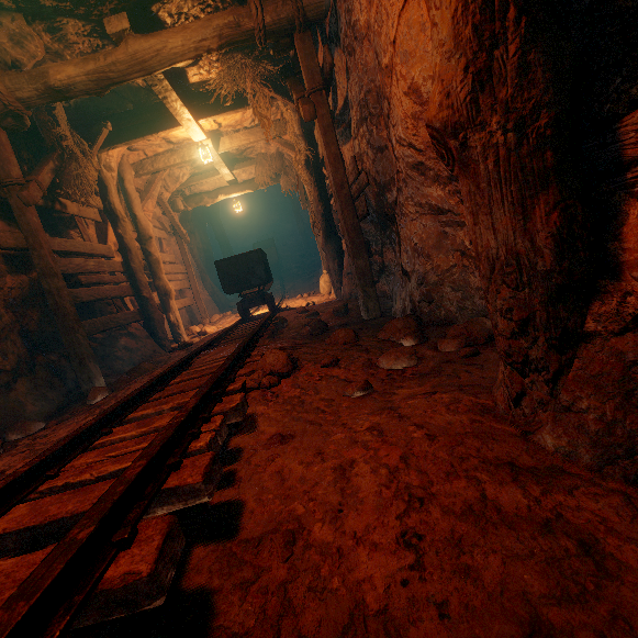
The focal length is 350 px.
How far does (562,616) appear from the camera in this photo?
0.74 metres

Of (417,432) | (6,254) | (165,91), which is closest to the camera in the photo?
(417,432)

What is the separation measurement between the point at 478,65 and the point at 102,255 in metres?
7.02

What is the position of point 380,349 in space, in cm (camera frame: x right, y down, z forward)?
(52, 27, 301)

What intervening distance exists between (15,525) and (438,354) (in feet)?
8.24

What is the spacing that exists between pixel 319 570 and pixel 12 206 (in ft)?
19.1

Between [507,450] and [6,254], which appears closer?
[507,450]

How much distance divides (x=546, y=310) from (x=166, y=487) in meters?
1.46

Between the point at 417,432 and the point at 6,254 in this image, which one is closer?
the point at 417,432

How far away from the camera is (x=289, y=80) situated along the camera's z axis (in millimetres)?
5229

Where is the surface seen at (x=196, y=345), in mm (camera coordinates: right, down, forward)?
(-2206, 482, 6196)

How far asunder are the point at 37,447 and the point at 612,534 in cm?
372

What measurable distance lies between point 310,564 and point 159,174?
975cm

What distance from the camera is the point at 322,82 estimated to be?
14.6 feet

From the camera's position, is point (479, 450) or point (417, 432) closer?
point (479, 450)

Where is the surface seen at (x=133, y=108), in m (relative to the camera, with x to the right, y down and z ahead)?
(-3.33, -3.76, 6.28)

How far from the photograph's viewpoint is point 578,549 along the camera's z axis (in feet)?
2.87

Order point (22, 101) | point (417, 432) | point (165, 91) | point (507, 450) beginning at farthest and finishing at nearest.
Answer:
1. point (165, 91)
2. point (22, 101)
3. point (417, 432)
4. point (507, 450)

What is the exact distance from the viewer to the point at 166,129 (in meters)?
6.67

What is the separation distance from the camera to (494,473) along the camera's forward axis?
1.15 m

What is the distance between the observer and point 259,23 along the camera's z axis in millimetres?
4138

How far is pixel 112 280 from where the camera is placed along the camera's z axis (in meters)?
6.58

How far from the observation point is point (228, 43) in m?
4.27
